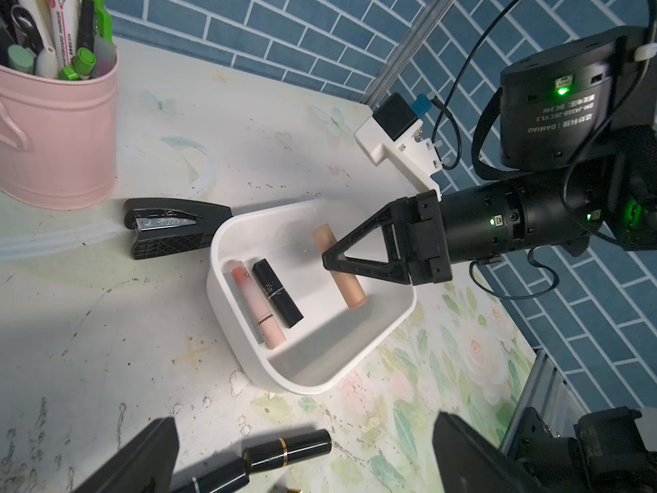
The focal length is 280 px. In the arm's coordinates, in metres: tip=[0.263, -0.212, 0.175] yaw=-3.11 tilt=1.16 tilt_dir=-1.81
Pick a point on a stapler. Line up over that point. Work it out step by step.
Stapler: at (175, 224)
Going straight down, the gripper lands at: (191, 450)
Error right in the image ≈ -0.060 m
Error up in the image ≈ 0.171 m
Image right, in the arm's axes = (cos(yaw), sin(yaw)) = (cos(-3.11), sin(-3.11)) = (-1.000, -0.032)
Image up, in the arm's axes = (-sin(yaw), cos(yaw)) = (0.032, -1.000)
Move = error right × image right + error up × image up = -0.060 × (-1.000, -0.032) + 0.171 × (0.032, -1.000) = (0.065, -0.169) m
New position = tip + move = (0.263, -0.212) + (0.065, -0.169) = (0.328, -0.381) m
Distance to move = √(0.065² + (-0.169)²) = 0.181 m
Lined up to begin with (within 0.02 m)? 0.181 ≥ 0.02, so no
